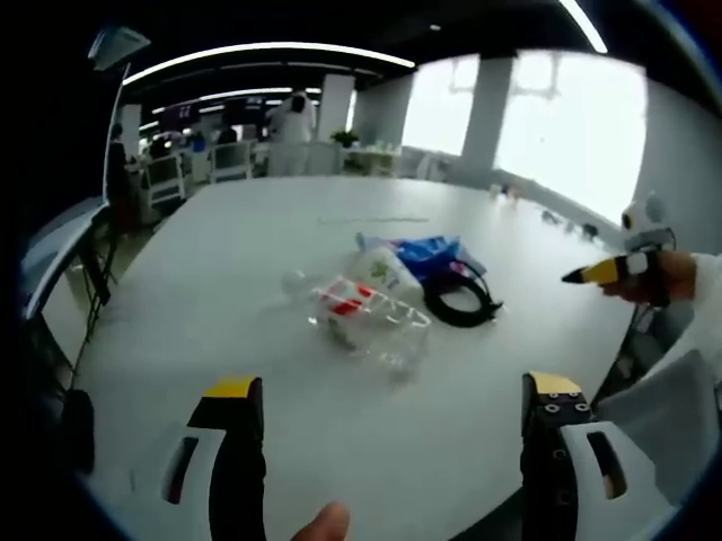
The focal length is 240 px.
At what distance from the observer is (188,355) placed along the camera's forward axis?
0.183m

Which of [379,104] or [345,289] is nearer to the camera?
[345,289]

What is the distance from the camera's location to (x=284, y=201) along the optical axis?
0.638 meters

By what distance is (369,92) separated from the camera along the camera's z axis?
4558 mm

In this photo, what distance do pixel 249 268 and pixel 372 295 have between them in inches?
8.84

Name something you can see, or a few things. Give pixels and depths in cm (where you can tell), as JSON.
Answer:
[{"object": "bottle", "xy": [370, 320], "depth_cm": 22.5}, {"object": "cable", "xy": [457, 302]}]

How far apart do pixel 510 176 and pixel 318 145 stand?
7.327 ft

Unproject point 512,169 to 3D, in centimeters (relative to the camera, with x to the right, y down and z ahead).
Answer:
(150.3, -127.0, 231.7)

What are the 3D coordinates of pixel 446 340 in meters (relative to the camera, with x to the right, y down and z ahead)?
(0.073, 0.075, 0.273)

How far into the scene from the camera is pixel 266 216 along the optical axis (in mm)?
517

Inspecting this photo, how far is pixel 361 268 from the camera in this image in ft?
0.951

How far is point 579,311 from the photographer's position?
0.367m

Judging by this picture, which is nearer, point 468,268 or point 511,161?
point 468,268

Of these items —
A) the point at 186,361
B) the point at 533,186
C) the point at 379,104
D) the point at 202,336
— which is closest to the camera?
the point at 186,361

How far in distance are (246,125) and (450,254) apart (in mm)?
3305

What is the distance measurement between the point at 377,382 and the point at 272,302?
16.6cm

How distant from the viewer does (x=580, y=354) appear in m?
0.265

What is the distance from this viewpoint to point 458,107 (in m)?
2.759
